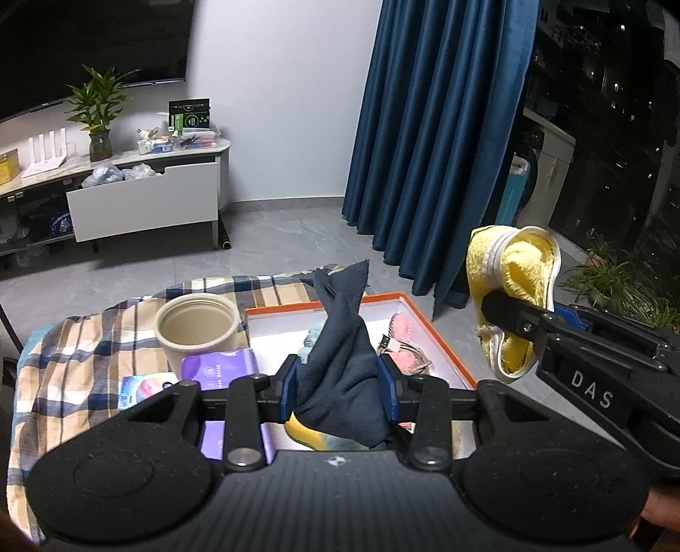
> At which pixel can you see the plaid cloth, and how far away, in cm? Not visible? Then just say "absent".
(77, 361), 30.8 cm
> Am I right that the open drawer is closer to the camera than the spot at (255, 333), or not? Not visible? Then just say "absent".
nope
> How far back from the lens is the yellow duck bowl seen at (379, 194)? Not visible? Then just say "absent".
absent
> Locate the beige cup and estimate the distance from the camera (cm). Not visible? Then just say "absent".
(196, 329), 32.2 cm
> The spot at (86, 189) and the purple packet: which one is nearer to the camera? Not visible? Then just say "absent".
the purple packet
